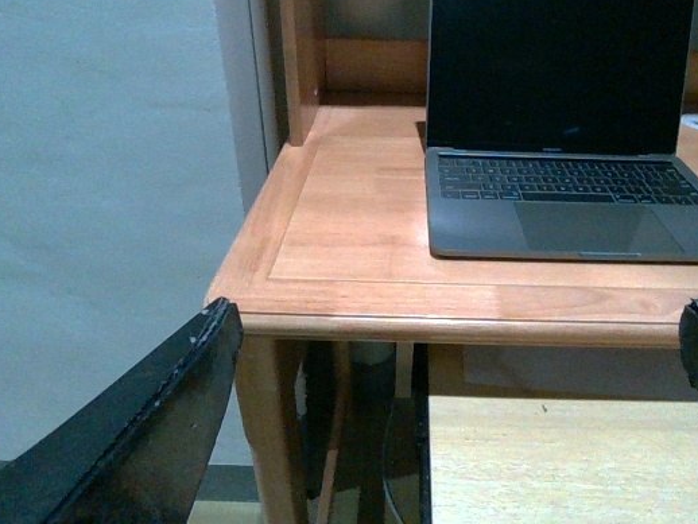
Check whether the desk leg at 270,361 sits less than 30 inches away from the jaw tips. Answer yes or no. Yes.
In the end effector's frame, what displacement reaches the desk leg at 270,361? Left: 4.8 inches, then down: 9.8 inches, then forward: 9.1 inches.
